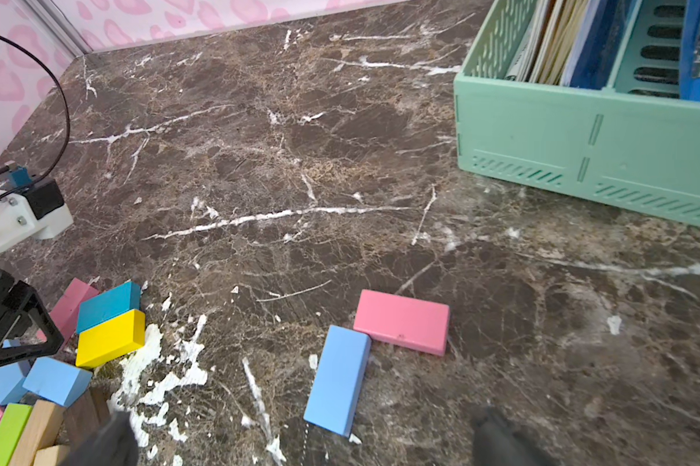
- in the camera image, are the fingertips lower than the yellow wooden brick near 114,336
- Yes.
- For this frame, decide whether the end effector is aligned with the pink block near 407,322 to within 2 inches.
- No.
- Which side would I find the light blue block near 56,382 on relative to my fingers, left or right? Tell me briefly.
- Left, judging by the image.
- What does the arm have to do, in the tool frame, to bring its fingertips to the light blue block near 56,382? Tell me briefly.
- You'd move 8.5 inches left, 7.5 inches down and 7.0 inches forward.
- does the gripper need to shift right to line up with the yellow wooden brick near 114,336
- No.
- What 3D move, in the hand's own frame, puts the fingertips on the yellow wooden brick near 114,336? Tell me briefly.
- It's 6.6 inches left, 6.3 inches down and 7.8 inches forward.
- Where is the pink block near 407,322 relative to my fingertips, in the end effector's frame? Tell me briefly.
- You'd move 2.7 inches right, 3.6 inches down and 5.5 inches forward.
